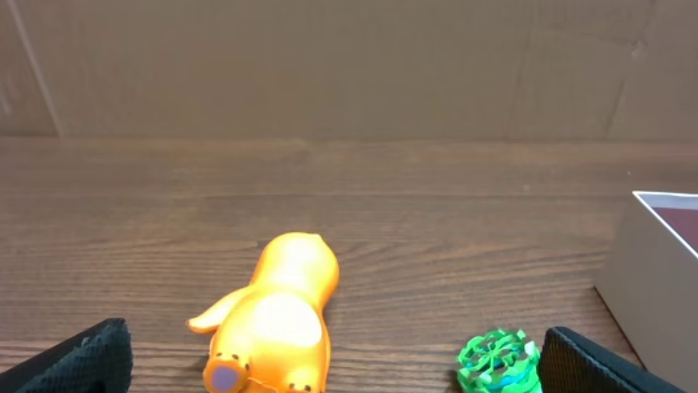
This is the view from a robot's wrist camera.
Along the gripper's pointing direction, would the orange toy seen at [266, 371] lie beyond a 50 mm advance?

Yes.

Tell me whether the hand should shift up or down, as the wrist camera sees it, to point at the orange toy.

Down.

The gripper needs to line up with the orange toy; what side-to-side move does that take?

37 mm to the left.

